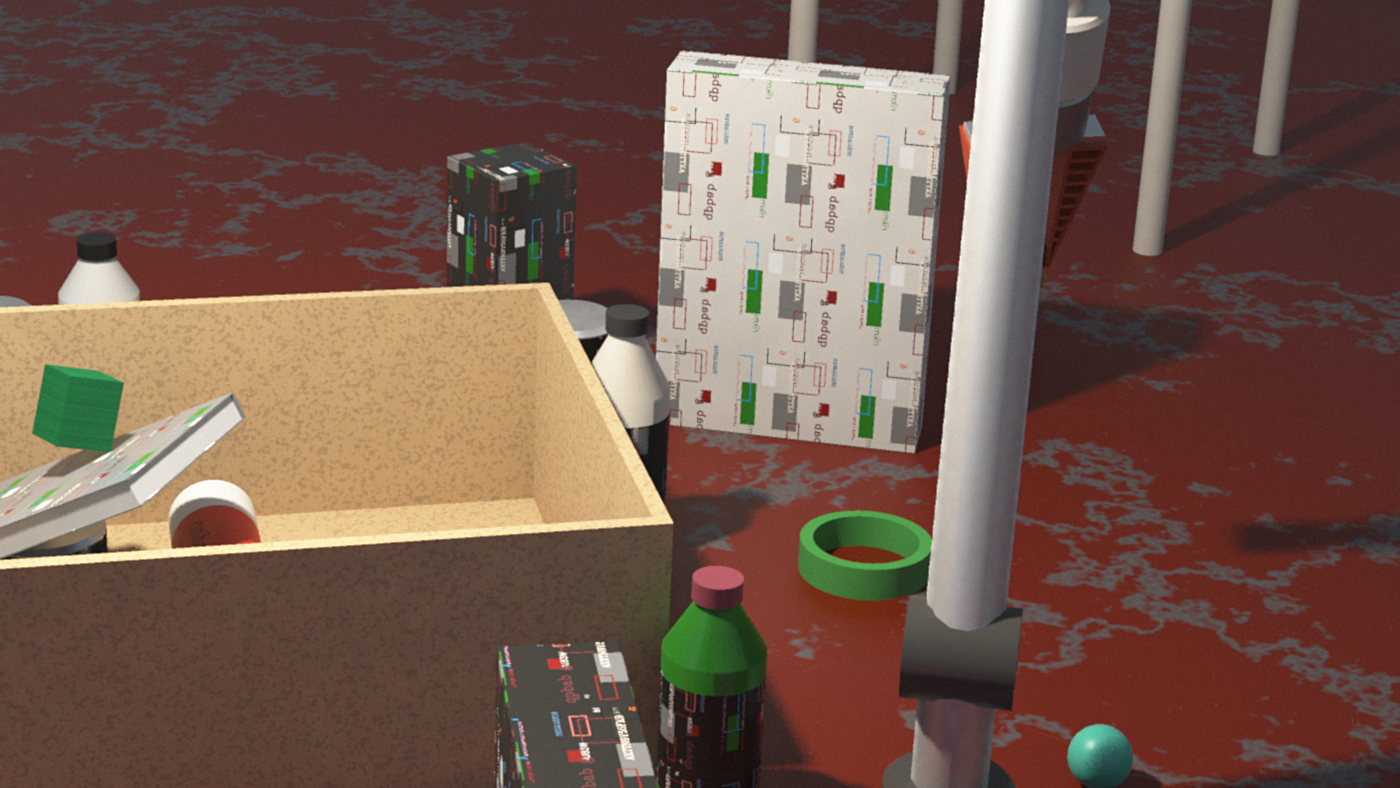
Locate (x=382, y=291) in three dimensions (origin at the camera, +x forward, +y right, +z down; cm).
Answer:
(186.5, -22.6, -7.3)

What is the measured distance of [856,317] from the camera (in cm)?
202.4

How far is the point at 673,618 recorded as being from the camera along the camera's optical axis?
179.0 cm

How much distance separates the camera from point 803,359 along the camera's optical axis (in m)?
2.046

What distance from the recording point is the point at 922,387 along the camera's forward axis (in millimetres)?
2065

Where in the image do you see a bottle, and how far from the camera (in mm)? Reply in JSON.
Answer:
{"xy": [712, 689], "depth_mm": 1513}

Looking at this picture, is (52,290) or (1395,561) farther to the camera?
(52,290)

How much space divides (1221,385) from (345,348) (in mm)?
777

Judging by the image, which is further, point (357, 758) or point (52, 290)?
point (52, 290)

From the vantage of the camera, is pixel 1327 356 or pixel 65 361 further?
pixel 1327 356

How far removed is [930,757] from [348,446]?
1.863 feet

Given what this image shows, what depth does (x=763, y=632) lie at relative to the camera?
1.777 meters

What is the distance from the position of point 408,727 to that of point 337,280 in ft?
2.862

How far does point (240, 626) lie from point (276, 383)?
1.293 ft

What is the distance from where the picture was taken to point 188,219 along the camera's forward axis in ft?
8.160

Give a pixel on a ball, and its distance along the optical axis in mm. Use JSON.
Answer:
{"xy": [1100, 756], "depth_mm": 1586}

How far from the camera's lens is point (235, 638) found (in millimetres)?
1501

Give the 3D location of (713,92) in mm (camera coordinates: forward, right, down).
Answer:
(1977, 10, -228)

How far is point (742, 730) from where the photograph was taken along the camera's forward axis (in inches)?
60.23
